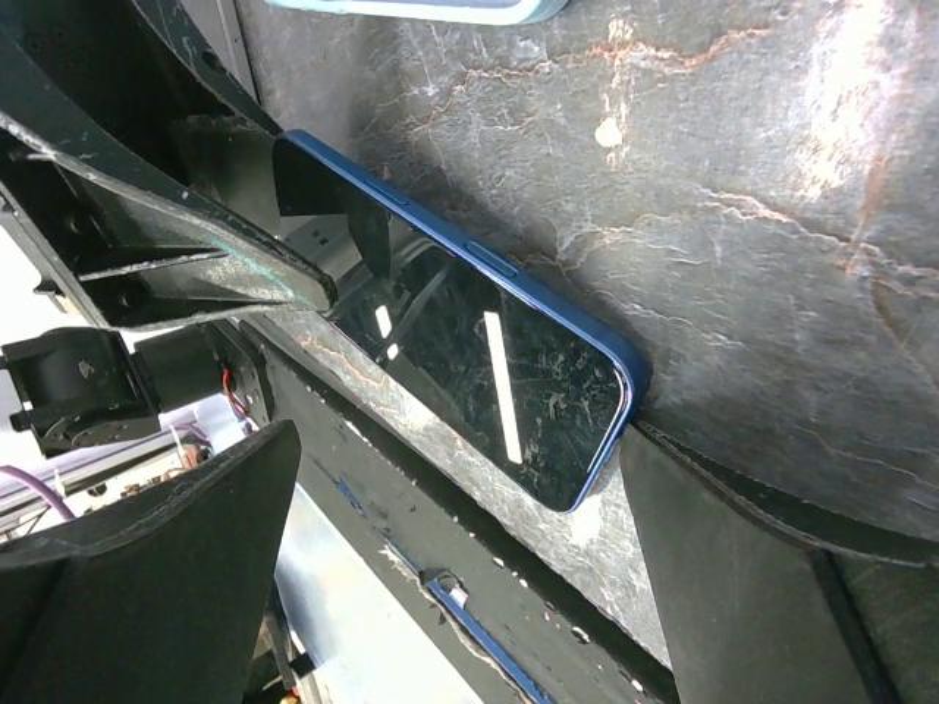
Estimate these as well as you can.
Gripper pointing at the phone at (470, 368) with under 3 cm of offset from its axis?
yes
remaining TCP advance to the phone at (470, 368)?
About 3.2 cm along the axis.
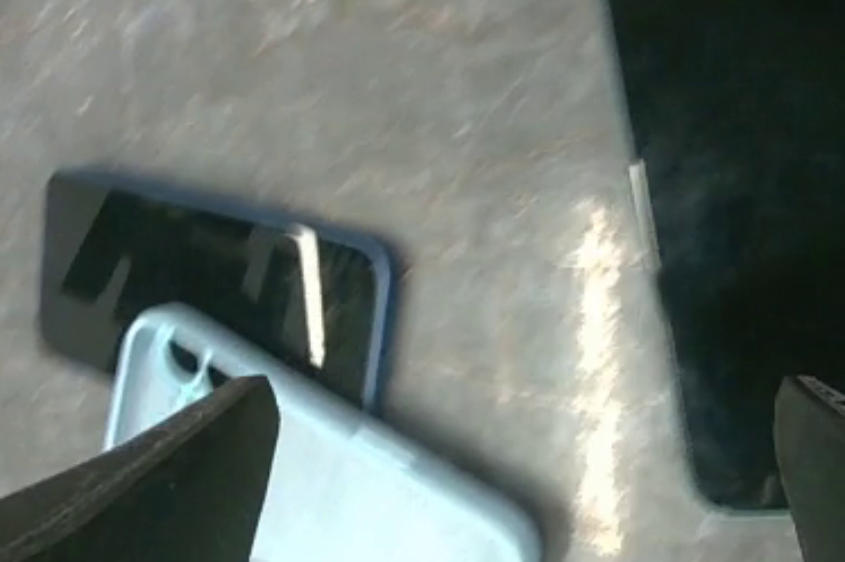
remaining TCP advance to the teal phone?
About 7.0 cm along the axis.
